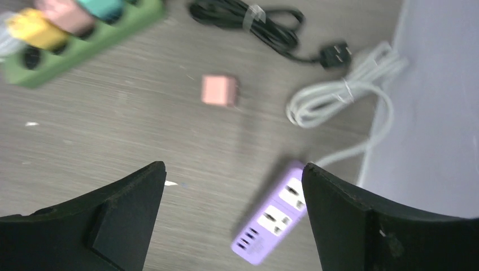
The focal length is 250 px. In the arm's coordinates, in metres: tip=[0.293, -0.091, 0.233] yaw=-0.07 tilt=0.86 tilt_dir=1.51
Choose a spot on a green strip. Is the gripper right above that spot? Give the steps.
Green strip: at (143, 13)
Where the gripper would land: (235, 148)
Gap right in the image ≈ -0.128 m
Gap up in the image ≈ 0.190 m
Image right, in the arm's axes = (cos(yaw), sin(yaw)) = (cos(-0.07), sin(-0.07)) = (0.998, -0.070)
Image up, in the arm's axes = (-sin(yaw), cos(yaw)) = (0.070, 0.998)
Move = gap right · image right + gap up · image up = -0.128 · (0.998, -0.070) + 0.190 · (0.070, 0.998) = (-0.114, 0.199) m
Target = tip + move = (0.293, -0.091) + (-0.114, 0.199) = (0.179, 0.108) m
Distance to move = √((-0.114)² + 0.199²) = 0.229 m
Lined up (within 0.02 m)? 0.229 ≥ 0.02, so no
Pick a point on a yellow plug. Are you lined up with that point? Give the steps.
Yellow plug: at (30, 27)
Where the gripper would land: (235, 148)
Gap right in the image ≈ -0.249 m
Gap up in the image ≈ 0.152 m
Image right, in the arm's axes = (cos(yaw), sin(yaw)) = (cos(-0.07), sin(-0.07)) = (0.998, -0.070)
Image up, in the arm's axes = (-sin(yaw), cos(yaw)) = (0.070, 0.998)
Move = gap right · image right + gap up · image up = -0.249 · (0.998, -0.070) + 0.152 · (0.070, 0.998) = (-0.238, 0.169) m
Target = tip + move = (0.293, -0.091) + (-0.238, 0.169) = (0.055, 0.078) m
Distance to move = √((-0.238)² + 0.169²) = 0.292 m
Lined up (within 0.02 m)? 0.292 ≥ 0.02, so no
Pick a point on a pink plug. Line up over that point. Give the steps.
Pink plug: at (220, 86)
Where the gripper would land: (235, 148)
Gap right in the image ≈ -0.020 m
Gap up in the image ≈ 0.088 m
Image right, in the arm's axes = (cos(yaw), sin(yaw)) = (cos(-0.07), sin(-0.07)) = (0.998, -0.070)
Image up, in the arm's axes = (-sin(yaw), cos(yaw)) = (0.070, 0.998)
Move = gap right · image right + gap up · image up = -0.020 · (0.998, -0.070) + 0.088 · (0.070, 0.998) = (-0.014, 0.089) m
Target = tip + move = (0.293, -0.091) + (-0.014, 0.089) = (0.279, -0.002) m
Distance to move = √((-0.014)² + 0.089²) = 0.090 m
Lined up already (within 0.02 m)? 0.090 ≥ 0.02, so no
